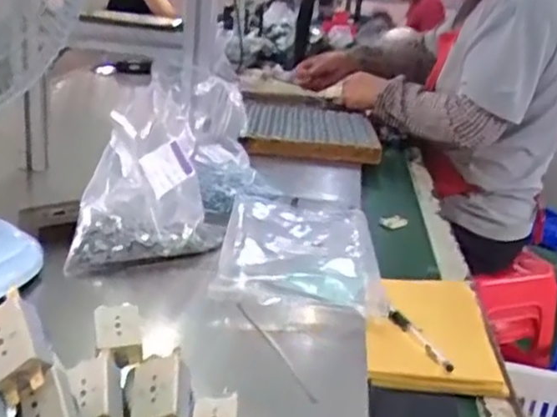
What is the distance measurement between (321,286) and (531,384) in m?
0.417

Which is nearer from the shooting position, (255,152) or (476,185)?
(255,152)

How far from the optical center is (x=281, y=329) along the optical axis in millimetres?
678

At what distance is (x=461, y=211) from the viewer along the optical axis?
58.59 inches

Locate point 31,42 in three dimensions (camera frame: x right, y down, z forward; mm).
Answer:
(-378, -254, 1009)

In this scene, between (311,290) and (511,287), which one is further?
(511,287)

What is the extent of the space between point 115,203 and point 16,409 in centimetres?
48.5

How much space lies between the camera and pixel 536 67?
57.24 inches

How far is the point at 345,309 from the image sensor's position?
68.9 centimetres

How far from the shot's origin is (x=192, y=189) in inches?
33.53

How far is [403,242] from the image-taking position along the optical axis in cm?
101.6

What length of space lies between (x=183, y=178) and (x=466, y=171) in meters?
0.848

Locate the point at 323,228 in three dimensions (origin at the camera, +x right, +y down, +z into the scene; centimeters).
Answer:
(6.1, 2.6, 88.6)

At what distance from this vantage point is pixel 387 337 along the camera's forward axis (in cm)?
66.6

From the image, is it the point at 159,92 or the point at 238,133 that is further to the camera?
the point at 238,133

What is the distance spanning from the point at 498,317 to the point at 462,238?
27.8cm

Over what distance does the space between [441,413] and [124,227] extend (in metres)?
0.402

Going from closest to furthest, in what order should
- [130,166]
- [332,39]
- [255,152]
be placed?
[130,166] → [255,152] → [332,39]

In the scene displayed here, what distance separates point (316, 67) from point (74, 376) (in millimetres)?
1488

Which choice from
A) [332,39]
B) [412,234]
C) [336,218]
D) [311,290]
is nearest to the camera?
[311,290]

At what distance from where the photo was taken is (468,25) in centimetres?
124.7

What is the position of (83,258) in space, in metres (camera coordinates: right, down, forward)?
(-0.220, 0.057, 0.742)

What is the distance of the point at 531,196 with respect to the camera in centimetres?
151.3
